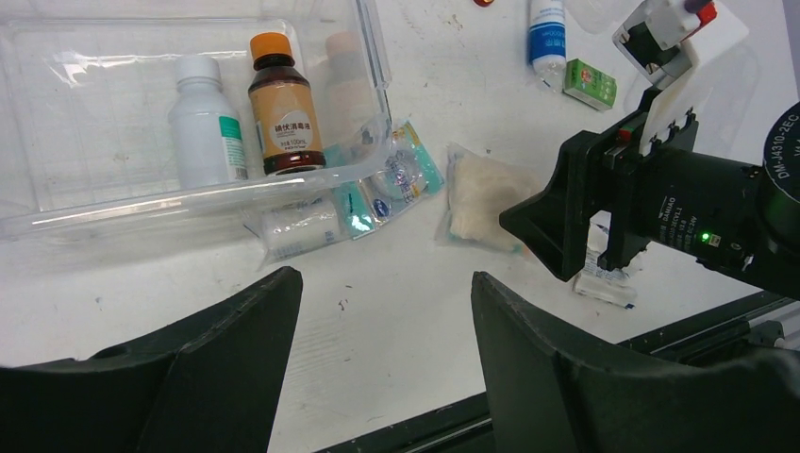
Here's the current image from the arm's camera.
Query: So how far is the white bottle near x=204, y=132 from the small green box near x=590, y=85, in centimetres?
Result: ~37.4 cm
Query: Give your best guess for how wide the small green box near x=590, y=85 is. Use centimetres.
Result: ~3.7 cm
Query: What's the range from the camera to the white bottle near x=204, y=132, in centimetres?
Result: ~26.2 cm
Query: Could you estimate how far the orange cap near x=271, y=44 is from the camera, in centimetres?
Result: ~28.8 cm
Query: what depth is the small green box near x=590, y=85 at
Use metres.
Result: ~0.423 m
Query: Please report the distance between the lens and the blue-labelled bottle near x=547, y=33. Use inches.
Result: ~15.7 in
